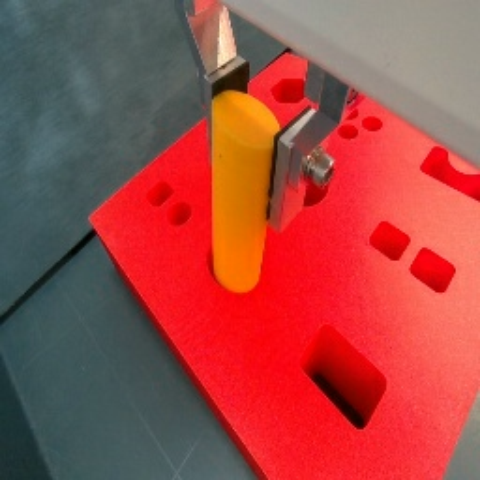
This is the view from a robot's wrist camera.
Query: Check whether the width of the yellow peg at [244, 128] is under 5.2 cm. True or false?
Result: true
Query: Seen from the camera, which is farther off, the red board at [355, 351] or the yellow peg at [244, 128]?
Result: The red board, it's more distant.
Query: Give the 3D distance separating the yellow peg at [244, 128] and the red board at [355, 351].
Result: About 96 mm, straight-line.
